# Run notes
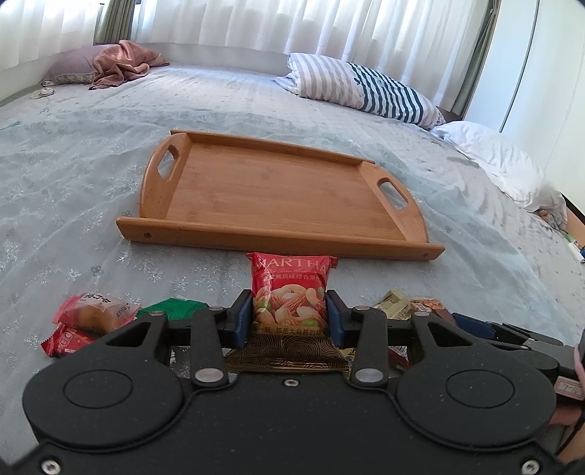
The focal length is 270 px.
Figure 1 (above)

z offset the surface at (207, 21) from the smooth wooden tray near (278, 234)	91.5 cm
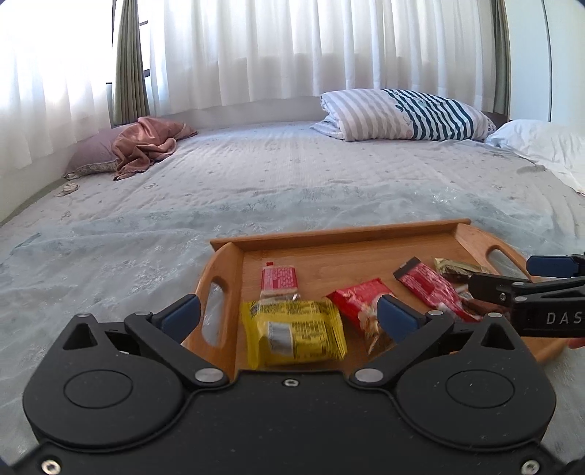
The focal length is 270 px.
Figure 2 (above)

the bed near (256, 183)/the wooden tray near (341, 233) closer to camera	the wooden tray
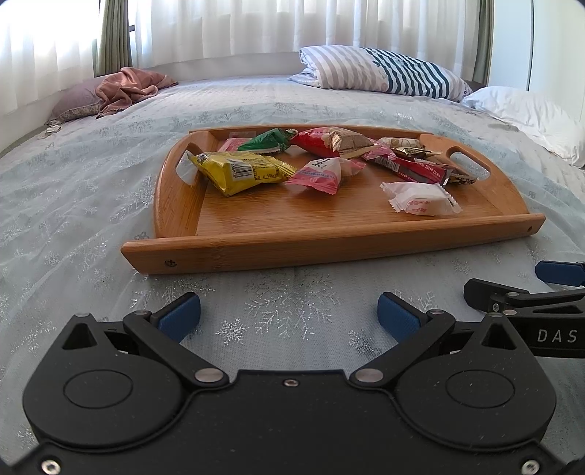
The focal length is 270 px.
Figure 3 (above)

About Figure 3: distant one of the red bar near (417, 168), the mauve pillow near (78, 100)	the mauve pillow
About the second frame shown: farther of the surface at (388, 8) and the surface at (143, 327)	the surface at (388, 8)
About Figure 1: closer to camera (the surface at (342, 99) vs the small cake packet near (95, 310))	the small cake packet near (95, 310)
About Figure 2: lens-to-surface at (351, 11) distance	110.9 cm
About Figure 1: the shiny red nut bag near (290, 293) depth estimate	13.8 cm
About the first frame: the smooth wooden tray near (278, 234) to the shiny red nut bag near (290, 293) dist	12.2 cm
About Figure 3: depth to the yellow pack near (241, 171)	22.0 cm
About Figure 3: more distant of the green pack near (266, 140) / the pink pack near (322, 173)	the green pack
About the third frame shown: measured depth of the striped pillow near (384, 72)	99.3 cm
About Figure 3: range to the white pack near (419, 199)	20.4 cm
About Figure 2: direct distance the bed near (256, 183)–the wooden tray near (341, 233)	30.9 cm
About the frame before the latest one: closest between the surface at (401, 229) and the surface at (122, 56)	the surface at (401, 229)
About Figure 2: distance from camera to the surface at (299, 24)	116.7 cm
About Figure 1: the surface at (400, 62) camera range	141.2 cm
